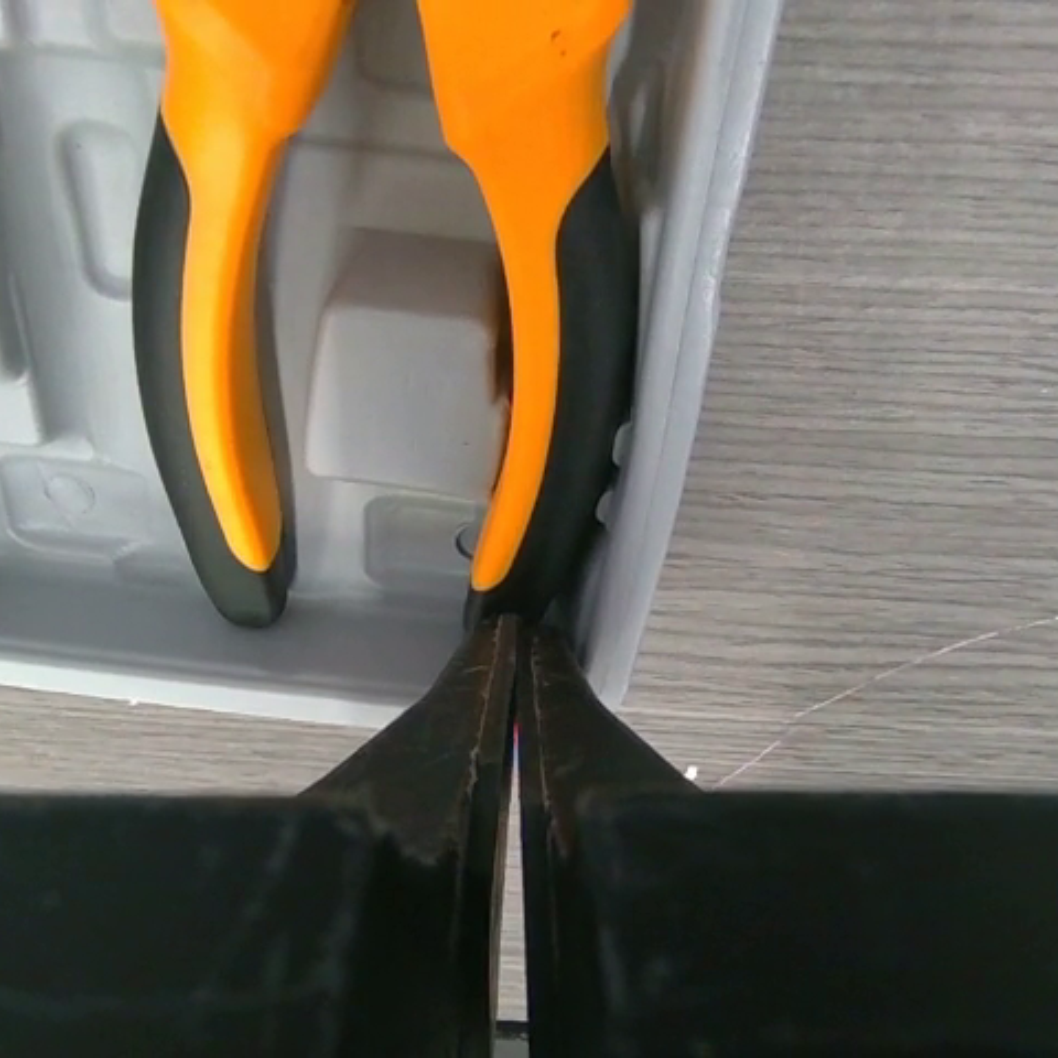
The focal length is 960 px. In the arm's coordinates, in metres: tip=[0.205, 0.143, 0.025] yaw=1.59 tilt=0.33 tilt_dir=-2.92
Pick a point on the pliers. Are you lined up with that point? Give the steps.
Pliers: at (223, 331)
Where the gripper would land: (522, 571)
Offset right in the picture ≈ -0.032 m
Offset up in the picture ≈ 0.055 m
Picture right, in the arm's axes = (cos(yaw), sin(yaw)) = (cos(1.59), sin(1.59)) = (-0.019, 1.000)
Picture up, in the arm's axes = (-sin(yaw), cos(yaw)) = (-1.000, -0.019)
Move = offset right · picture right + offset up · picture up = -0.032 · (-0.019, 1.000) + 0.055 · (-1.000, -0.019) = (-0.054, -0.033) m
New position = tip + move = (0.205, 0.143) + (-0.054, -0.033) = (0.151, 0.110) m
Distance to move = √((-0.054)² + (-0.033)²) = 0.063 m
Lined up (within 0.02 m)? 0.063 ≥ 0.02, so no
